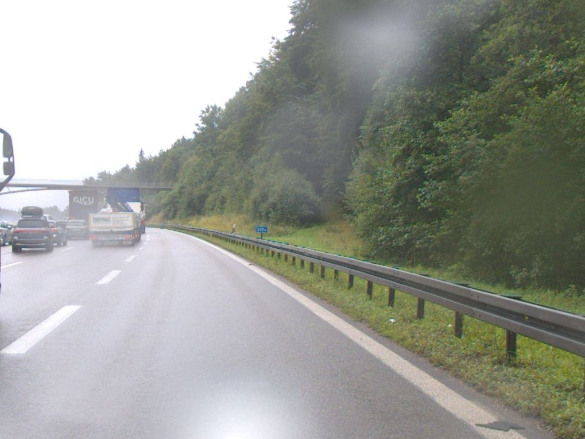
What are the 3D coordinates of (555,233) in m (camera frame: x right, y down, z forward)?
(6.08, 0.31, 22.04)

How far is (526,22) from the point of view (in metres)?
33.1

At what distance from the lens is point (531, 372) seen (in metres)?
9.35

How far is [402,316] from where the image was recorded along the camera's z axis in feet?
45.5

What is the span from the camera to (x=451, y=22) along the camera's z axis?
3244 cm

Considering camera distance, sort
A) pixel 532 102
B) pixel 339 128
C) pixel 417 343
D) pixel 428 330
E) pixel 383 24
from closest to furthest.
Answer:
pixel 417 343 < pixel 428 330 < pixel 532 102 < pixel 383 24 < pixel 339 128

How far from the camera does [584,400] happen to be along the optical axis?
771cm

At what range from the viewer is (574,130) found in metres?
22.6

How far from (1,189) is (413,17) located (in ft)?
71.1

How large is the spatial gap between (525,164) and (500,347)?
1382cm

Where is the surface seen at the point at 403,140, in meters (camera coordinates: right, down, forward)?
(4.03, -2.75, 34.17)

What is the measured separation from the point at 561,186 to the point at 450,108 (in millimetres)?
12068

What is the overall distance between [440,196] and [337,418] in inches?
868

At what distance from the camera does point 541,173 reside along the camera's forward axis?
22.3 meters

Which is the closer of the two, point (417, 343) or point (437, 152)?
point (417, 343)

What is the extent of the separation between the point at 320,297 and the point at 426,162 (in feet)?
48.3

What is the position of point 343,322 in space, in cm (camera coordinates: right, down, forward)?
(76, 150, 1427)

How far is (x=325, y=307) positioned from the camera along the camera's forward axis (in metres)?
16.8

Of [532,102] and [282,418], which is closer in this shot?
[282,418]

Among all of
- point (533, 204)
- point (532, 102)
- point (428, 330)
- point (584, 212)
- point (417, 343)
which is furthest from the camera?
point (532, 102)

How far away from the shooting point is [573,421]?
7.11m

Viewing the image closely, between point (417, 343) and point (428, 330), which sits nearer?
point (417, 343)

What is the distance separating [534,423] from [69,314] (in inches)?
367
